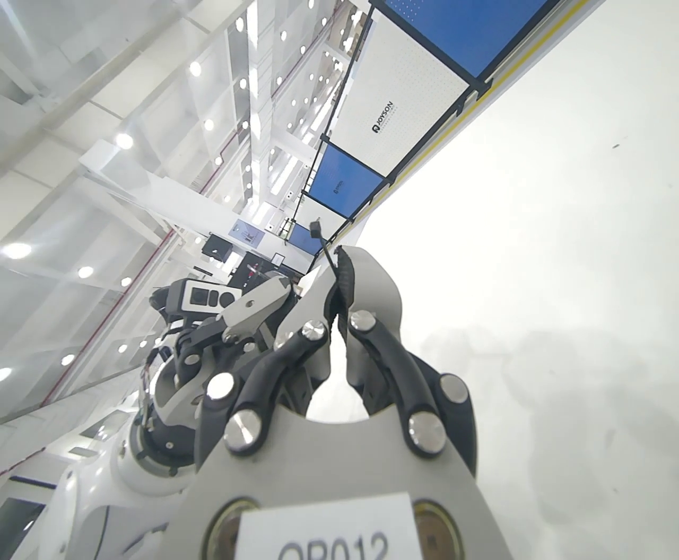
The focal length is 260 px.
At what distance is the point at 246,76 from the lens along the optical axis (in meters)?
4.885

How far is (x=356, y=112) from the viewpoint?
2387 millimetres

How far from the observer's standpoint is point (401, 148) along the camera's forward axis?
2.537 metres

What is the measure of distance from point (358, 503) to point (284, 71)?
7.217 metres

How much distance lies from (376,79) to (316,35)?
5.216 meters

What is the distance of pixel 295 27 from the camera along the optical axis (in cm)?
505.3

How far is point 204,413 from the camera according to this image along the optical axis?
0.218ft

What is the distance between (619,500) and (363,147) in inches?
116.25

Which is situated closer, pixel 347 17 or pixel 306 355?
pixel 306 355

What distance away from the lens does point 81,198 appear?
144.61 inches

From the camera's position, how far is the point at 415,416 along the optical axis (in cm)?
6.2

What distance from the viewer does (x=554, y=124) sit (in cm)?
22.4

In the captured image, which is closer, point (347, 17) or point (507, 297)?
point (507, 297)

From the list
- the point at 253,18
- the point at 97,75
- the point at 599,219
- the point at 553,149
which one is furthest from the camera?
the point at 253,18

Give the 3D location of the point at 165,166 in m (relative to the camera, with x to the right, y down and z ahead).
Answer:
(-3.313, -1.867, 4.381)

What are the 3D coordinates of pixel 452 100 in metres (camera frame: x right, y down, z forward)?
(0.911, -1.397, 2.007)

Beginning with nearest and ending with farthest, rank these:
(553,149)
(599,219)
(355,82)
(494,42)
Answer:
(599,219)
(553,149)
(494,42)
(355,82)

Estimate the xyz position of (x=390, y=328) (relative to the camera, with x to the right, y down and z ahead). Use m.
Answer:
(0.019, 0.025, 0.097)

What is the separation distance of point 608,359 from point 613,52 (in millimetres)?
260

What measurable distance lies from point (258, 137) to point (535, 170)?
657.0 centimetres

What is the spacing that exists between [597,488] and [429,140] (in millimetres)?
2764

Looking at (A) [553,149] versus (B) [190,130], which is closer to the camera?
(A) [553,149]

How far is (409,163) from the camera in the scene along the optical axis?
2.674 meters
